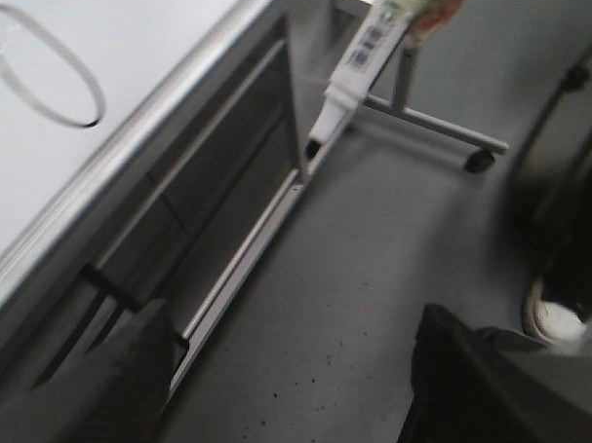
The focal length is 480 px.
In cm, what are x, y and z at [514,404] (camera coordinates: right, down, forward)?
(3.3, 2.8, 7.5)

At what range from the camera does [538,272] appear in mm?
1049

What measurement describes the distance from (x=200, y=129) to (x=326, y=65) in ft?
0.881

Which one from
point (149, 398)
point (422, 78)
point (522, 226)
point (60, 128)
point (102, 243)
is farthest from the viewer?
point (422, 78)

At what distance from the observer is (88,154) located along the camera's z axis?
11.91 inches

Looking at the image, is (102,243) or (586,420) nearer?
(586,420)

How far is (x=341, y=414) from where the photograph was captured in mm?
969

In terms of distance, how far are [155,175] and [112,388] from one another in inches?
14.15

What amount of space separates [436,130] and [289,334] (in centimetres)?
63.6

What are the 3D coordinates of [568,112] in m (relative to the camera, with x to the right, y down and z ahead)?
(0.702, -0.282, 1.241)

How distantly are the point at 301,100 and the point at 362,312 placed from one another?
1.897ft

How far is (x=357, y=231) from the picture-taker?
1141 mm

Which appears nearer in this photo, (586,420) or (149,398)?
(586,420)

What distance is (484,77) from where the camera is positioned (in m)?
1.316

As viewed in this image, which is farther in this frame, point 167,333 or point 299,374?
point 299,374

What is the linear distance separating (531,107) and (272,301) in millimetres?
839

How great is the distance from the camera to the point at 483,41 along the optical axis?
54.05 inches

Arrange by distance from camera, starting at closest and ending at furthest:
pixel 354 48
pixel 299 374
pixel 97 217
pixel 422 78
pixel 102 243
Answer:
1. pixel 354 48
2. pixel 97 217
3. pixel 102 243
4. pixel 299 374
5. pixel 422 78

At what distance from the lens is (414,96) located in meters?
1.305

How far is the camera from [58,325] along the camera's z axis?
0.384 m

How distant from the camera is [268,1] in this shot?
37.8cm

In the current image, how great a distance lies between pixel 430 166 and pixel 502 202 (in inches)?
7.40

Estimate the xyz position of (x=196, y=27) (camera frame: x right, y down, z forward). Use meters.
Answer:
(-0.072, -0.140, 0.342)
